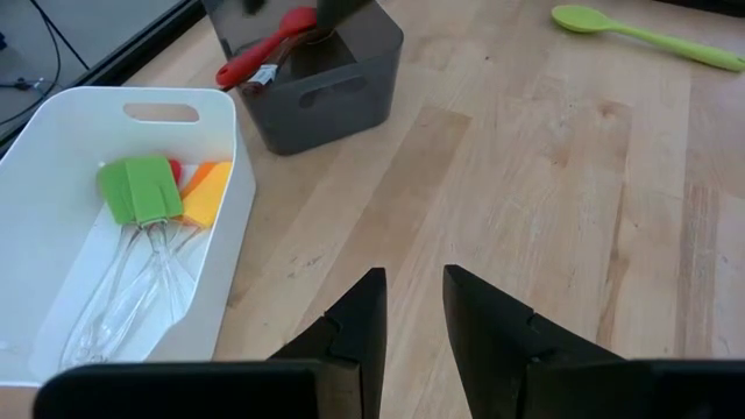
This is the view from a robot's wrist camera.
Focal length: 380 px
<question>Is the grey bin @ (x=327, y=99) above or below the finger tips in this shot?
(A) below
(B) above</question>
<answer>B</answer>
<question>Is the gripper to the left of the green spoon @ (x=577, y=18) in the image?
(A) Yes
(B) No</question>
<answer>A</answer>
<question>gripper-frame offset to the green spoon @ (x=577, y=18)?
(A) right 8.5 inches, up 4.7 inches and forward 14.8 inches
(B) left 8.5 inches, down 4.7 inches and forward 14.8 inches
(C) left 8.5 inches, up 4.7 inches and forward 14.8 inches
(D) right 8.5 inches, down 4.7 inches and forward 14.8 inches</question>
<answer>A</answer>
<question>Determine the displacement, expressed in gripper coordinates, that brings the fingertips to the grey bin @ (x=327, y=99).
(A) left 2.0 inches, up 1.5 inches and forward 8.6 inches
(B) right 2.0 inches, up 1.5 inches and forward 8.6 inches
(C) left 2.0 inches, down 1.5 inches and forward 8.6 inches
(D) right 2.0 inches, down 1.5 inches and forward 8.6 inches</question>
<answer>A</answer>
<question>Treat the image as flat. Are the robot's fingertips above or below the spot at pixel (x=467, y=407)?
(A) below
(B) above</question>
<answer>B</answer>
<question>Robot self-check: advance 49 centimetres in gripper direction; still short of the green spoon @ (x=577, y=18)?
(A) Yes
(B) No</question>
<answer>B</answer>
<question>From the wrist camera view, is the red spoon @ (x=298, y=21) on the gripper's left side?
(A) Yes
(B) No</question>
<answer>A</answer>
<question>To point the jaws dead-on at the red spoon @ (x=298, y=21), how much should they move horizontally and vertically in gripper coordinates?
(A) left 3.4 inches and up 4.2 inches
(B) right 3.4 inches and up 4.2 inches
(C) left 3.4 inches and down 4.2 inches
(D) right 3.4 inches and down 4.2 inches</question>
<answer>A</answer>
